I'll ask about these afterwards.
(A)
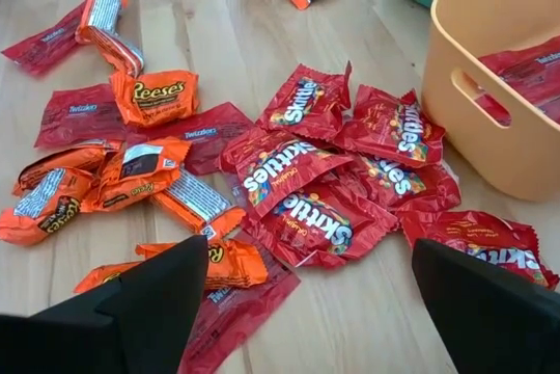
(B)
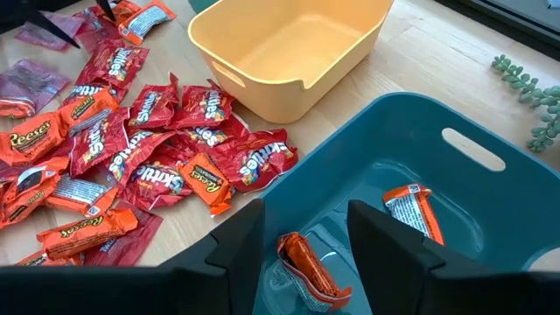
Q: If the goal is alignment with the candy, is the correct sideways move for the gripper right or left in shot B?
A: left
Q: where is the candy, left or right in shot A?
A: right
